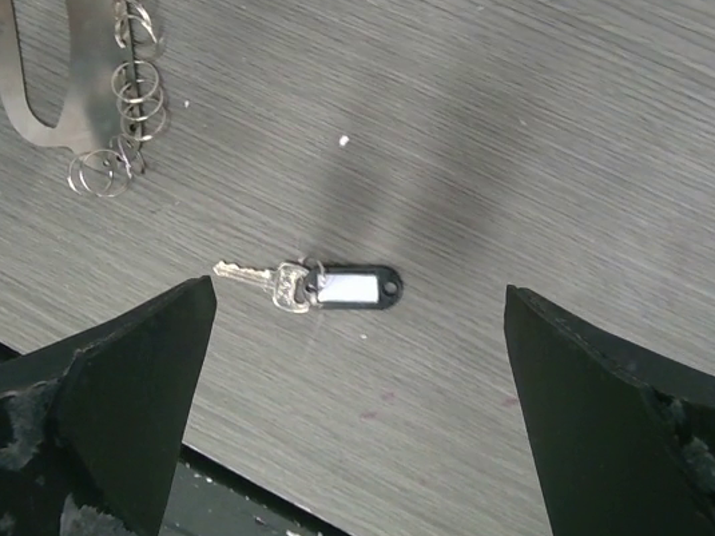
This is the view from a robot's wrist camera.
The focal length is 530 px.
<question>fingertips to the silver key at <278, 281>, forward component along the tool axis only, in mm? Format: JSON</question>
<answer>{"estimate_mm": 68}</answer>
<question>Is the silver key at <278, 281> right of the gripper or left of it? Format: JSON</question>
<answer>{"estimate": "left"}</answer>
